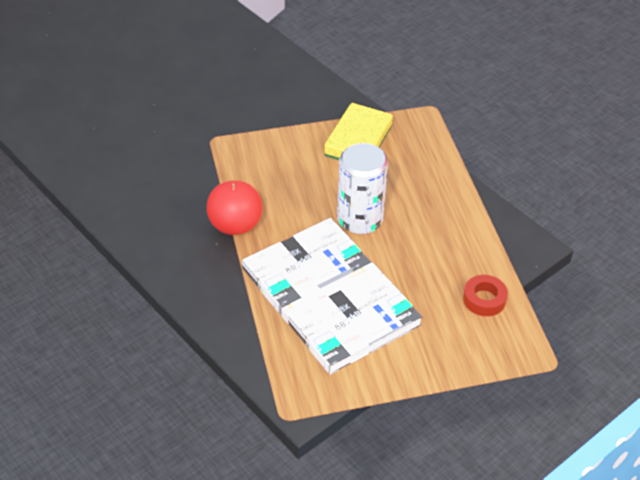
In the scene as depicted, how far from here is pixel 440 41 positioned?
10.912ft

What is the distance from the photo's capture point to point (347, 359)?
4.662 feet

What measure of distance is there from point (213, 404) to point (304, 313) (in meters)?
1.022

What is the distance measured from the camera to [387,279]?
150.4 centimetres

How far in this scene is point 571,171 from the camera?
116.11 inches

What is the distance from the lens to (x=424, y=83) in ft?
10.465

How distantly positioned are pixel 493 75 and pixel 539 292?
825 millimetres

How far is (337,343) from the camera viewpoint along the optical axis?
1.428 m

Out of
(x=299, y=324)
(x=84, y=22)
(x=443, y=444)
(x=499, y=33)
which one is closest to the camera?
(x=299, y=324)

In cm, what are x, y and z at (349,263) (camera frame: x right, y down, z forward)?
(4.1, 3.2, 152.3)

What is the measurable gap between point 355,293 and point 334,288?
0.096ft

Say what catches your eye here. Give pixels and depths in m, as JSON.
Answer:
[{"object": "can", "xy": [362, 188], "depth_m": 1.512}]

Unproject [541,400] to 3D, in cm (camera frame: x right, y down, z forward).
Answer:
(49.0, 35.5, 244.7)

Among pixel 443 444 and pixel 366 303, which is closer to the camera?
pixel 366 303

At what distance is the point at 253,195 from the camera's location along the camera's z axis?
154.5cm

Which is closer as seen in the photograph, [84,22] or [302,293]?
[302,293]

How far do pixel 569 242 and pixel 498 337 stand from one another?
4.508 ft

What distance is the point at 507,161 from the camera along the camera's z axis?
2.972 metres
